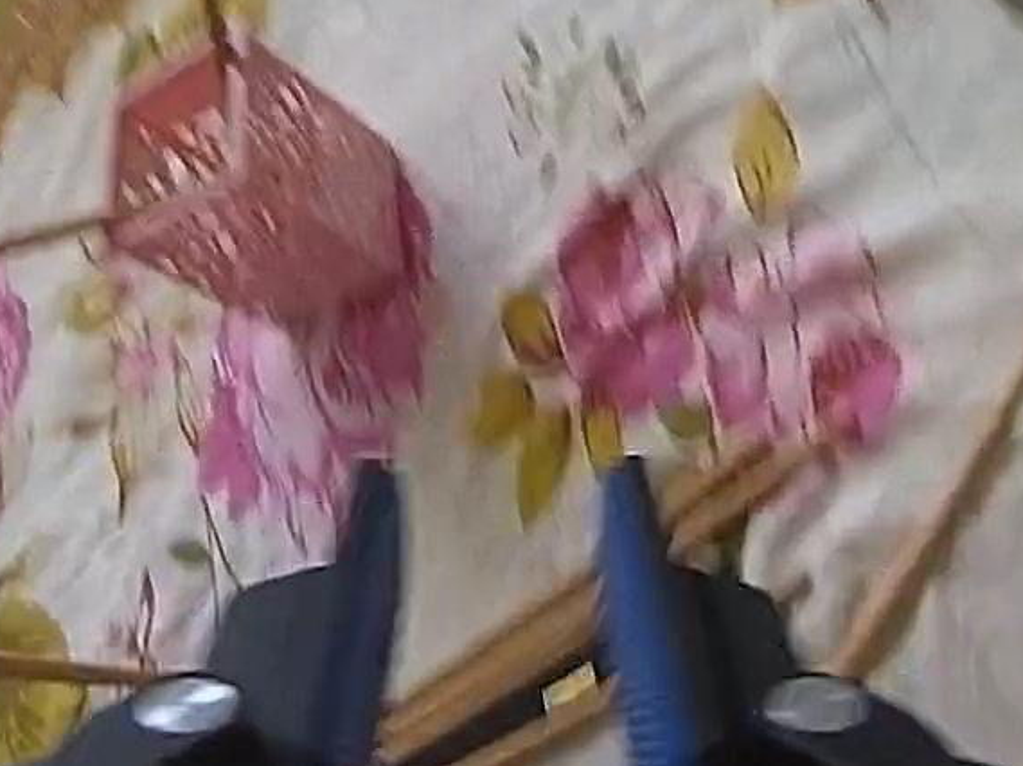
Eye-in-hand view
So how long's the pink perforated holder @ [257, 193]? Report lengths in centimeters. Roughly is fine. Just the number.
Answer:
13
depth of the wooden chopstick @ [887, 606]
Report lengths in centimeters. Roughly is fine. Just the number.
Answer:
29
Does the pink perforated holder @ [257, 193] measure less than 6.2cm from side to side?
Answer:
No
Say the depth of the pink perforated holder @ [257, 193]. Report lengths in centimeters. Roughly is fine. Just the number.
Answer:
38
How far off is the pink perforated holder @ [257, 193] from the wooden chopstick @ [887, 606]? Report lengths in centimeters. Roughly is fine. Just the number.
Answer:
24
